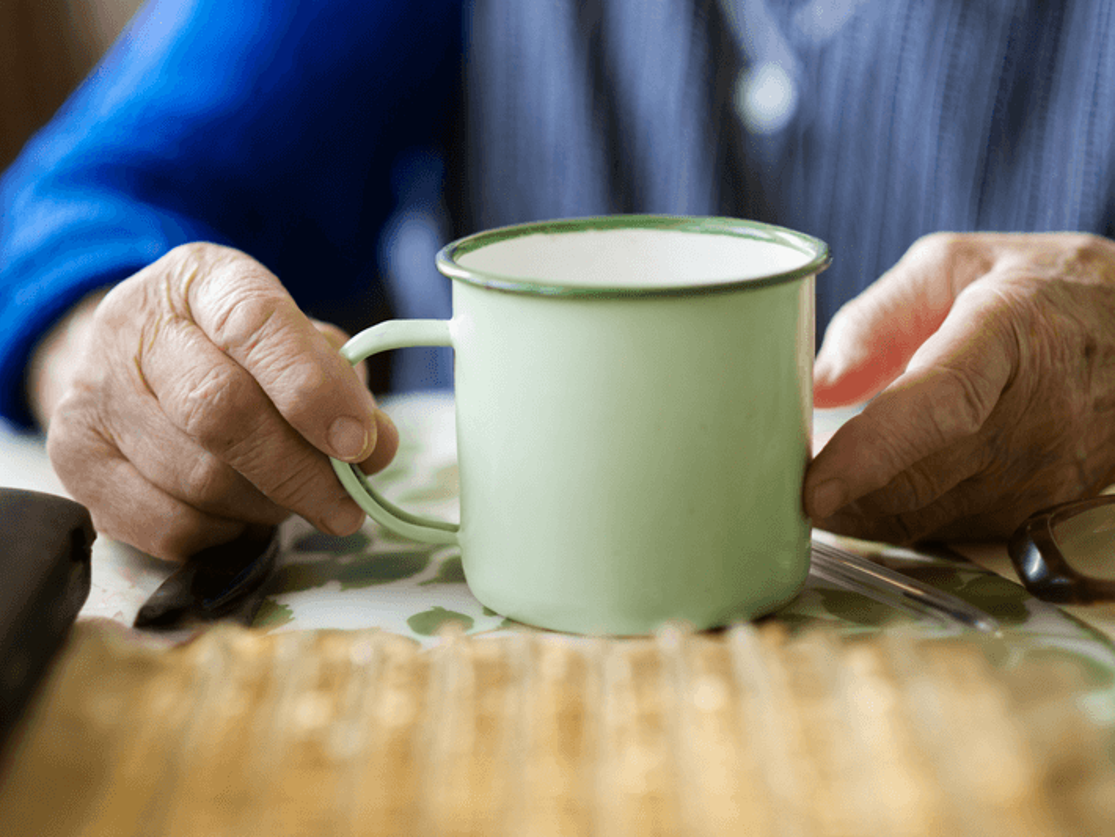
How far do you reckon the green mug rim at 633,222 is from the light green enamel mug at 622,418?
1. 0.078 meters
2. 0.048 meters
1. 0.078 meters

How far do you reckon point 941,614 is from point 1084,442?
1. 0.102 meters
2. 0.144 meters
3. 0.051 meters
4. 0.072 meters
1. 0.102 meters

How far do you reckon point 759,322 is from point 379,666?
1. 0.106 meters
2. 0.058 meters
1. 0.106 meters

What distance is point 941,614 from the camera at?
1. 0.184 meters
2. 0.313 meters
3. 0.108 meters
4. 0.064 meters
2. 0.313 meters

